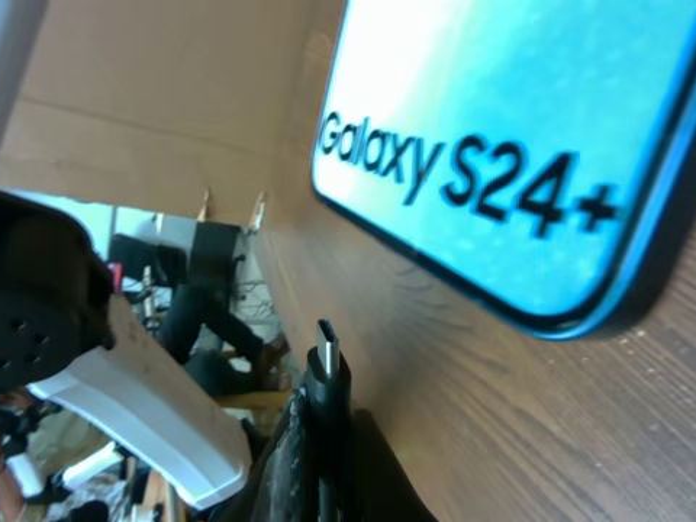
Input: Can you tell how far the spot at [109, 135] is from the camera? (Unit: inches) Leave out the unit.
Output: 29.2
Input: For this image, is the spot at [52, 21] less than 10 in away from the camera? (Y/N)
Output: N
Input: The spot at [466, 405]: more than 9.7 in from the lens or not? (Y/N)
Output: Y
